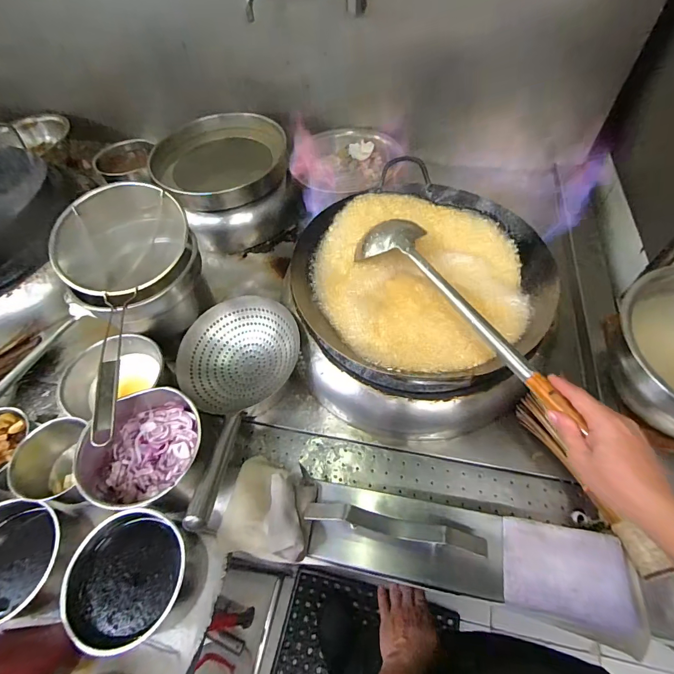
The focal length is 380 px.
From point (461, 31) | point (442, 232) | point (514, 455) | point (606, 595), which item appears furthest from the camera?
point (461, 31)

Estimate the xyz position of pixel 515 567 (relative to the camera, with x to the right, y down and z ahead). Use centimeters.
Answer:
(23.6, 30.4, 49.8)

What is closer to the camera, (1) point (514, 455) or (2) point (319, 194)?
(1) point (514, 455)

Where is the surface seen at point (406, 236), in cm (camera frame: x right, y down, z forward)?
(12.1, -17.6, 65.7)

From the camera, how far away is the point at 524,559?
501 mm

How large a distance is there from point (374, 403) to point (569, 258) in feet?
1.892

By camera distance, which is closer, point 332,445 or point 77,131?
point 332,445

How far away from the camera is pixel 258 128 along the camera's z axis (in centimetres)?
97.7

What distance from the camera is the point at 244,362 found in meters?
0.766

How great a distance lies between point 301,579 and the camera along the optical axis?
126.4 centimetres

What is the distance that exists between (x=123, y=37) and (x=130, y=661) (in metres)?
1.568

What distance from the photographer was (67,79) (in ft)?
3.967

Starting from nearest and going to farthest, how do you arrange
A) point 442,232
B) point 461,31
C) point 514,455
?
point 514,455, point 442,232, point 461,31

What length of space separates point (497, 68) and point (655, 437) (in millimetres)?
834

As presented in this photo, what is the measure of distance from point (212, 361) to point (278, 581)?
798 millimetres

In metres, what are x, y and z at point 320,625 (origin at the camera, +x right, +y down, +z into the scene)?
(-0.054, 0.920, 1.201)

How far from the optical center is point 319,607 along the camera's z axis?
122.7cm

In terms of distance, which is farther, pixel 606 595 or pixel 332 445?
pixel 332 445

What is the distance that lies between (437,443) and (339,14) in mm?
937

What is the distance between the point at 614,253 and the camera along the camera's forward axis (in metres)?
0.873

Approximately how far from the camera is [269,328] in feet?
2.517

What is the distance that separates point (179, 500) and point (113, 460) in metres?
0.138

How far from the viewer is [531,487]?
61.8 cm
